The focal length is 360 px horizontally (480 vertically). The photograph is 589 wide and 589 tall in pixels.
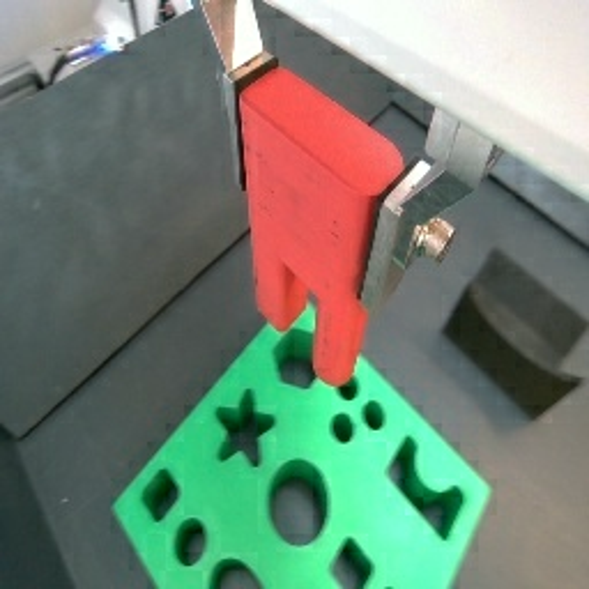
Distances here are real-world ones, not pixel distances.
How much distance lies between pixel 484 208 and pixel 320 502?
1.322 ft

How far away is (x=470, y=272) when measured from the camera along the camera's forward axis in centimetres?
47.8

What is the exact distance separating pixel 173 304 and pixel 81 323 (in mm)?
102

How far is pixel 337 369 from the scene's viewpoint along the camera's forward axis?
185 millimetres

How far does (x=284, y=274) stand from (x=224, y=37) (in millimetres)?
80

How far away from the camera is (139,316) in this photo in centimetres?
42.6

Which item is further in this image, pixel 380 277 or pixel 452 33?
pixel 380 277

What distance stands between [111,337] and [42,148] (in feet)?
0.534

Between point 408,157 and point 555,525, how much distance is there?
0.409m

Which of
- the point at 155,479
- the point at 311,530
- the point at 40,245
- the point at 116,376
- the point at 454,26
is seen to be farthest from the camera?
the point at 116,376

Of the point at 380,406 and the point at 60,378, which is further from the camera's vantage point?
the point at 60,378

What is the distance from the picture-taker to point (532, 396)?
0.380 meters

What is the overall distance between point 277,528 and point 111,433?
0.623ft

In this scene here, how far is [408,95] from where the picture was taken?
2.097ft

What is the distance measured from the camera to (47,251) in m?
0.371

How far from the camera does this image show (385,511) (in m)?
0.306

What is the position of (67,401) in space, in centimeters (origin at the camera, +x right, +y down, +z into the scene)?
(-24.2, 8.6, 39.4)

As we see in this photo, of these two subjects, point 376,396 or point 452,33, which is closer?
point 452,33

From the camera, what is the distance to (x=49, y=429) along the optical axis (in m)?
0.381

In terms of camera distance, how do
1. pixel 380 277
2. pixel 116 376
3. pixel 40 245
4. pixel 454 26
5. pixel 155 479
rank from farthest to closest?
pixel 116 376 > pixel 40 245 > pixel 155 479 > pixel 380 277 > pixel 454 26

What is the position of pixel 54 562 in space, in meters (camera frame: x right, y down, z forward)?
(-0.210, 0.179, 0.320)

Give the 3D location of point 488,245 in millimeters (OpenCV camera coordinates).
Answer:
(281, -55, 500)

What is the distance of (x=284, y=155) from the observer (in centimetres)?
13.1
